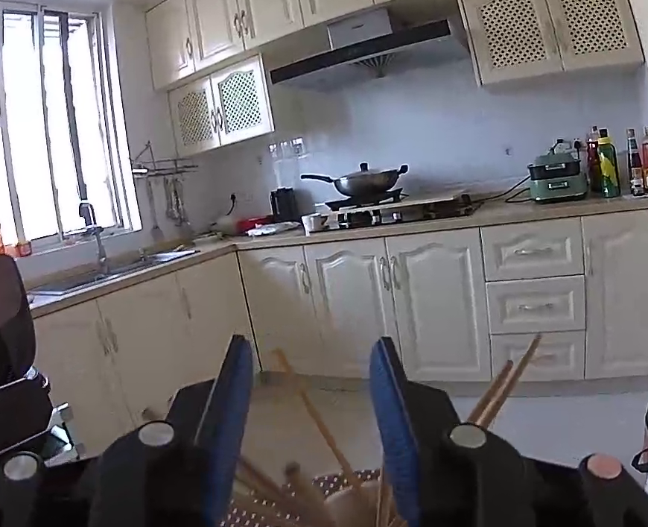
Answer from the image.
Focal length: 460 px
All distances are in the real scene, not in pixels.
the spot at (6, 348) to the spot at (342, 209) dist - 1.64 metres
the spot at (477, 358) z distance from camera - 1.81 metres
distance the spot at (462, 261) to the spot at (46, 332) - 1.55 metres
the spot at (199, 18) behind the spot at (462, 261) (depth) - 0.50 metres
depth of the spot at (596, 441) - 1.27 metres
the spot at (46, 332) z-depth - 1.37 metres
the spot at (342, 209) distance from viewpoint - 2.14 metres
